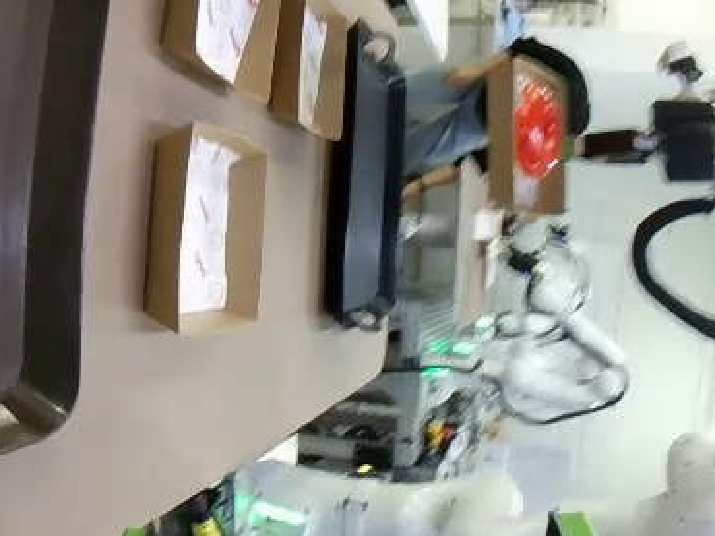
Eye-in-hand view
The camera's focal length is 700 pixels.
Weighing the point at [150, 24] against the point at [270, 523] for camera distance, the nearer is the point at [150, 24].
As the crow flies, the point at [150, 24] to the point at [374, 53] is 572 mm.
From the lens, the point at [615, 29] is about 4348 mm away.
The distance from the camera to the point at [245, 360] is 624 mm.
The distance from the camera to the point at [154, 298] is 456 mm.
